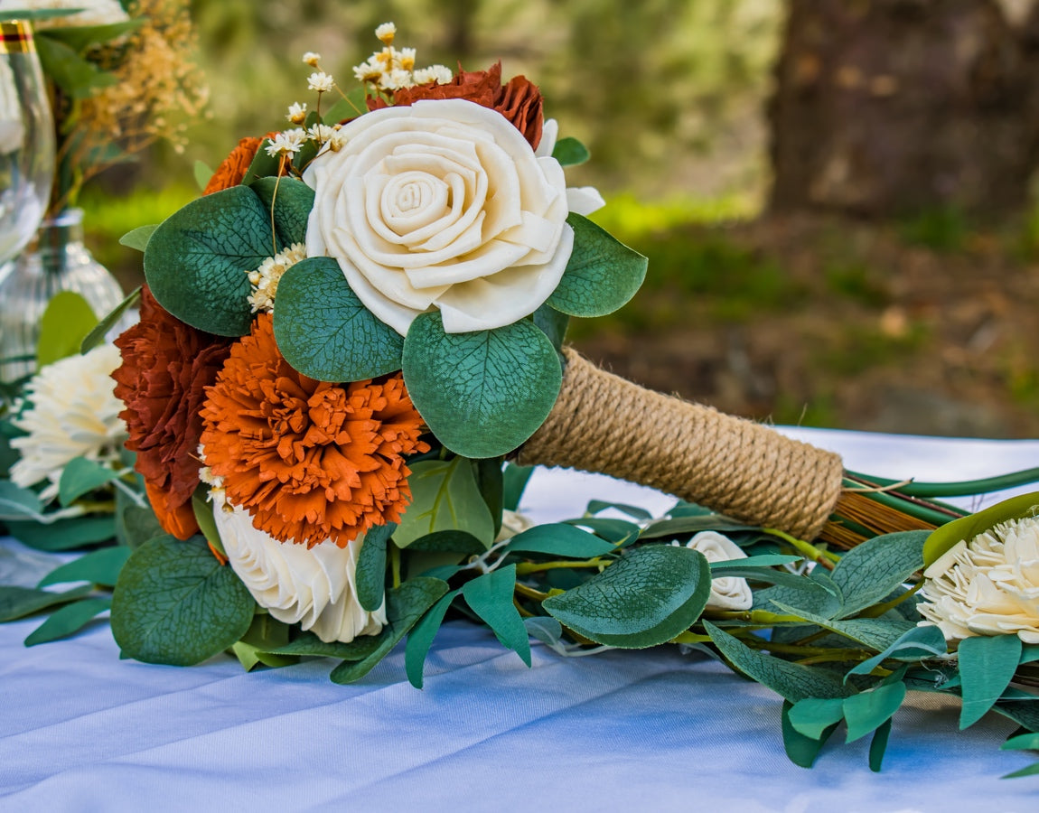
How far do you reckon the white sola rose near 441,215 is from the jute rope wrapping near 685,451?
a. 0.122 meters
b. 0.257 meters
a.
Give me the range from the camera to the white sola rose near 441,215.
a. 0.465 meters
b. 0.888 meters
a.
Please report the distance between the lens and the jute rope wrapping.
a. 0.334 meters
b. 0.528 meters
b.
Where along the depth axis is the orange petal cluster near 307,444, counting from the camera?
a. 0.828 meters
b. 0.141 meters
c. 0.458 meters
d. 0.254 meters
c.
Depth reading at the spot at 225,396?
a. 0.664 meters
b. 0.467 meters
b.
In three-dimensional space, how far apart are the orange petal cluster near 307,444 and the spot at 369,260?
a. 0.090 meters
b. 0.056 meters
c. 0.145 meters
b.
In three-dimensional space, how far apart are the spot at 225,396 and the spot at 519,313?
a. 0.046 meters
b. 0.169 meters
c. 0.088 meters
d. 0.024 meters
c.
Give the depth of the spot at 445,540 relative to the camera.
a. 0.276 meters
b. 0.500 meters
b.
